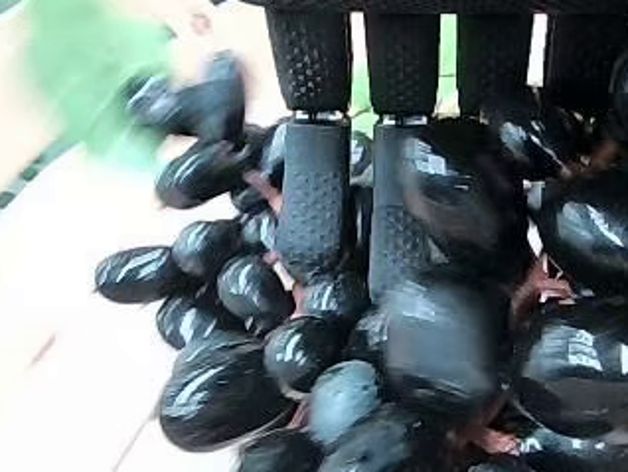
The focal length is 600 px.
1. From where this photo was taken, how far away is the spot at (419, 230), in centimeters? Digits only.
10.3
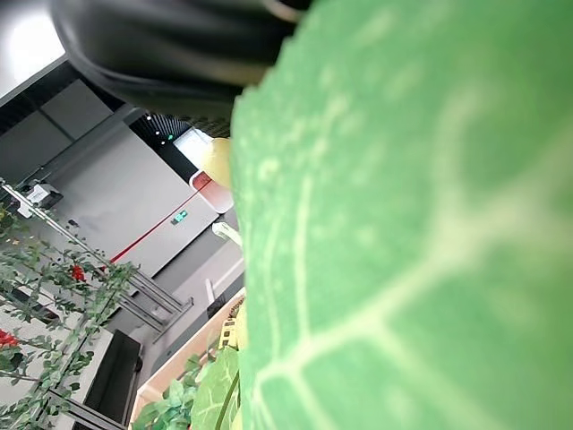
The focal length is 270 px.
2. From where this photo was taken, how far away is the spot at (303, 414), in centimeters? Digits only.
6.5
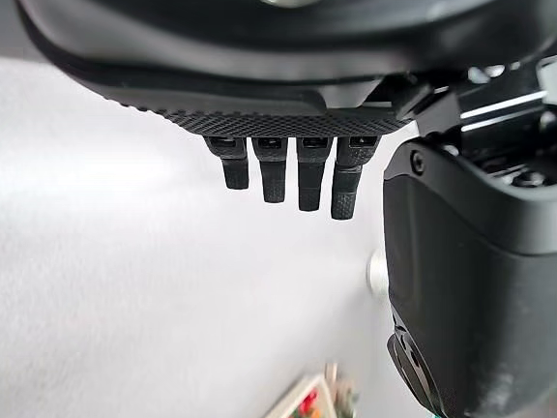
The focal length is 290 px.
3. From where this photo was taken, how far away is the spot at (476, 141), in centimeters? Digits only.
6.8
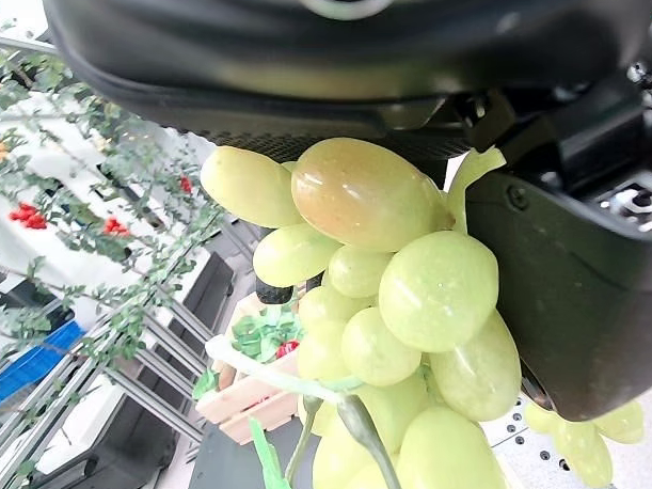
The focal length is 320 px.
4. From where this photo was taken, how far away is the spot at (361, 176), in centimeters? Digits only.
7.0
